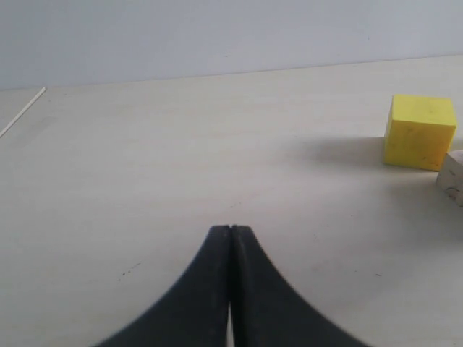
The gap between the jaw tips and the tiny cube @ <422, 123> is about 0.322 metres.
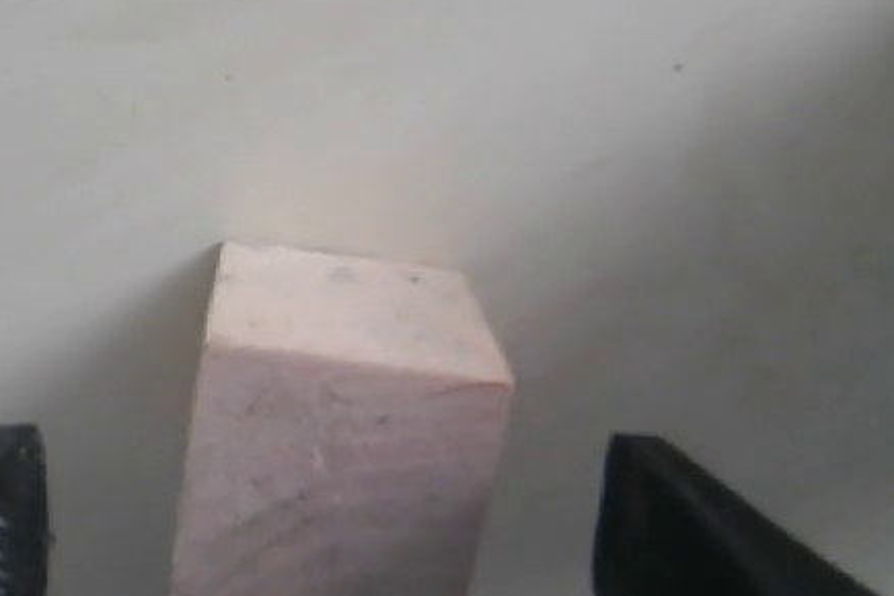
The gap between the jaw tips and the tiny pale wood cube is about 0.013 metres.
